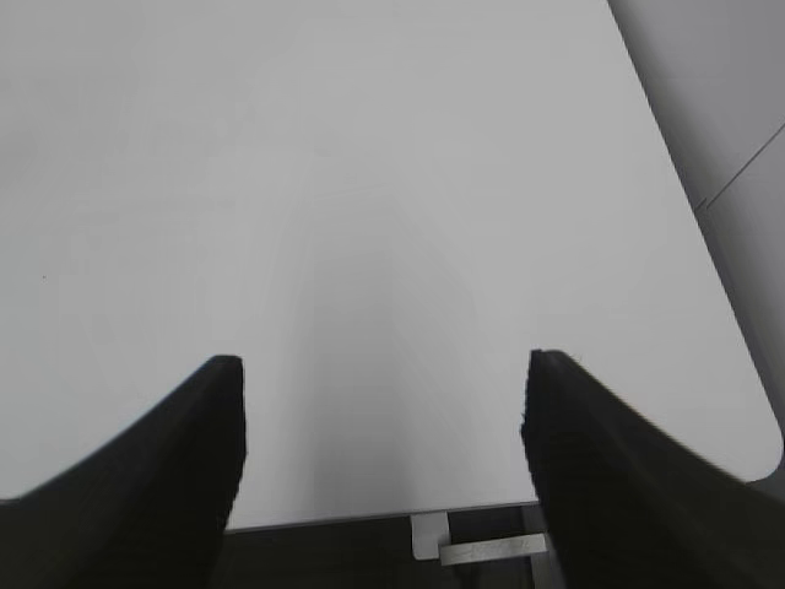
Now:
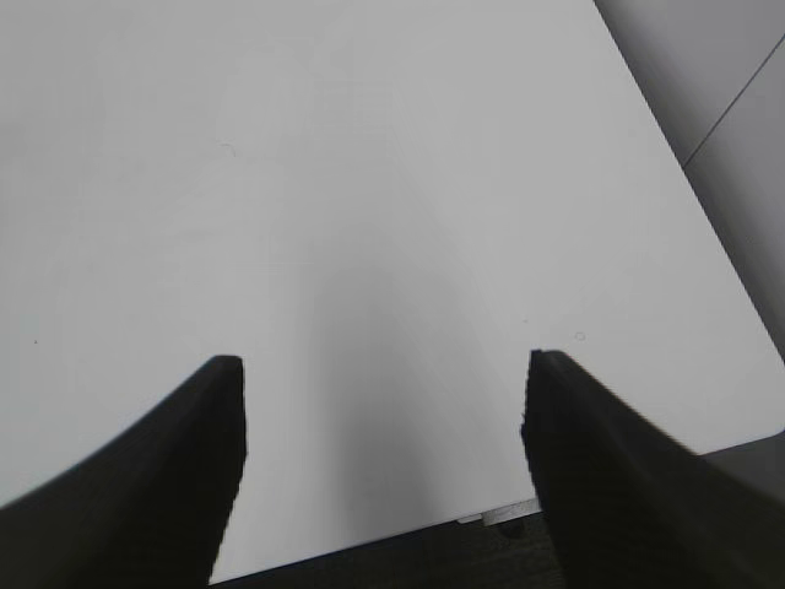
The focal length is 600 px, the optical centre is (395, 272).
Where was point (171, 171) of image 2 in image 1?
[206, 137]
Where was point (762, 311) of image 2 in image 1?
[755, 364]
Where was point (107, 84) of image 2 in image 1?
[158, 49]
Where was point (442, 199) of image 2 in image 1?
[462, 205]
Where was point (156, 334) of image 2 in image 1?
[166, 285]
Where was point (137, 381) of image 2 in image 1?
[140, 326]
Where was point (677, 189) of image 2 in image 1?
[688, 233]
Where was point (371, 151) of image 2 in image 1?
[400, 151]
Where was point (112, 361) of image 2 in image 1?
[118, 304]
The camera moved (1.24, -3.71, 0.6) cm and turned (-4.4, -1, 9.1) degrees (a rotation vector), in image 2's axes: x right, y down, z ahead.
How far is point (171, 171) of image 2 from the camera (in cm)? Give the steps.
Match in image 1: (206, 137)
Lens distortion: small
Corrected for the turn = (206, 137) rotated by (4.4, 1, -9.1) degrees = (191, 120)
Shift in y = 120 − 171 = -51 px
Pixels from centre = 120 − 272 = -152 px
Depth = (focal length × move down − pixels from centre × move ahead) ÷ shift = (600 × (-3.71) − (-152) × 0.6) ÷ (-51) = (-2226 − (-91.2)) ÷ (-51) = -2134.8 ÷ (-51) = 41.9 cm
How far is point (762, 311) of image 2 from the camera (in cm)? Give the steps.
Match in image 1: (755, 364)
Lens distortion: small
Corrected for the turn = (755, 364) rotated by (4.4, 1, -9.1) degrees = (774, 259)
Shift in y = 259 − 311 = -52 px
Pixels from centre = 259 − 272 = -13 px
Depth = (focal length × move down − pixels from centre × move ahead) ÷ shift = (600 × (-3.71) − (-13) × 0.6) ÷ (-52) = (-2226 − (-7.8)) ÷ (-52) = -2218.2 ÷ (-52) = 42.7 cm
